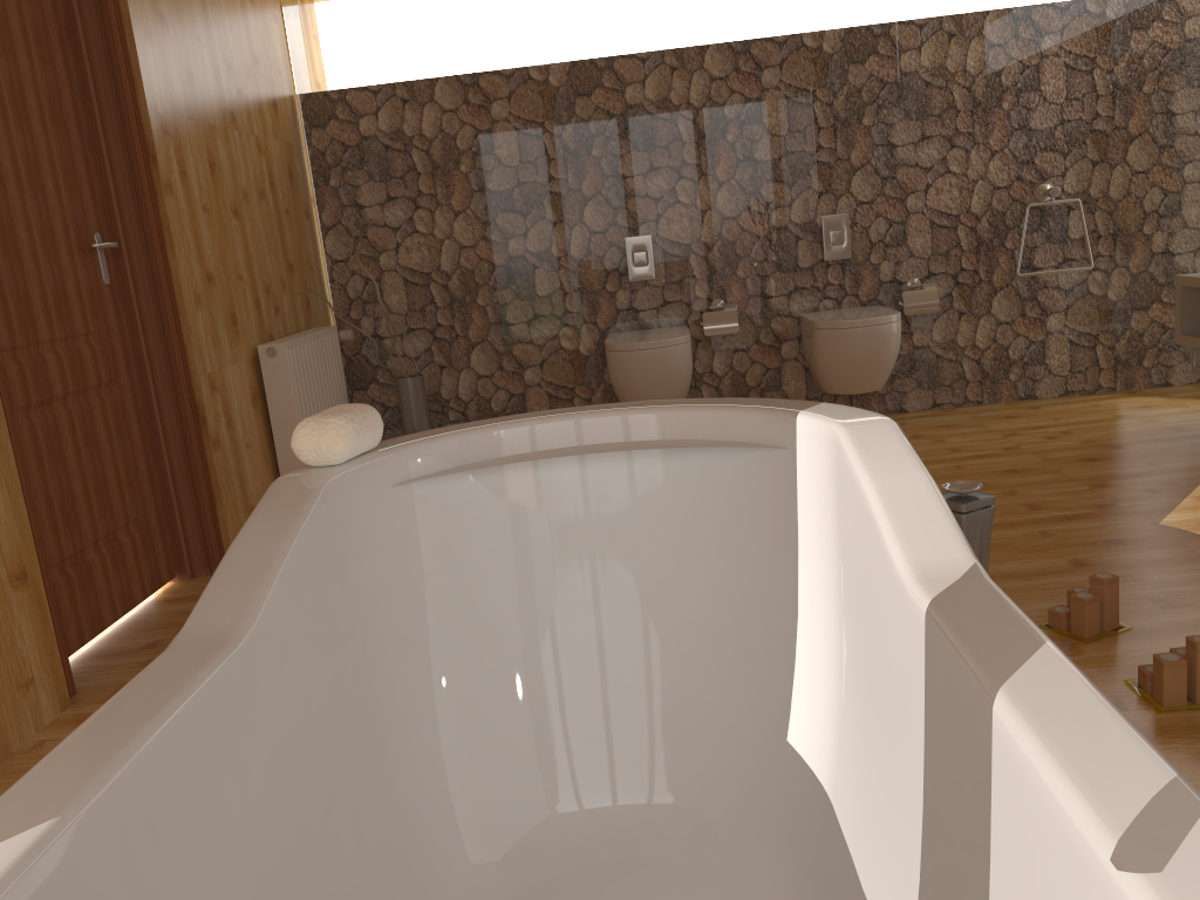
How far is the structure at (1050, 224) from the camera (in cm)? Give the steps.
Opposite edges: (1048, 183), (1048, 273)
Real size: about 39.4 cm
Apparent size = 273 - 183 = 90 px
Focal length: about 1040 px
Distance from the camera = focal length * real size / apparent size = 1040 * 39.4 / 90 = 455.3 cm
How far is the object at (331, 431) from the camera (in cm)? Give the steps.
Opposite edges: (294, 454), (380, 415)
Real size: about 14.0 cm
Apparent size = sqrt((380 - 294)^2 + (454 - 415)^2) = 94 px
Distance from the camera = focal length * real size / apparent size = 1040 * 14.0 / 94 = 154.9 cm
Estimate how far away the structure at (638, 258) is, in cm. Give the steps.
Opposite edges: (638, 235), (643, 280)
Real size: about 20.5 cm
Apparent size = sqrt((643 - 638)^2 + (280 - 235)^2) = 45 px
Distance from the camera = focal length * real size / apparent size = 1040 * 20.5 / 45 = 473.8 cm
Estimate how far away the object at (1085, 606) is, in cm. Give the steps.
Opposite edges: (1040, 624), (1119, 599)
Real size: about 18.4 cm
Apparent size = sqrt((1119 - 1040)^2 + (624 - 599)^2) = 83 px
Distance from the camera = focal length * real size / apparent size = 1040 * 18.4 / 83 = 230.6 cm
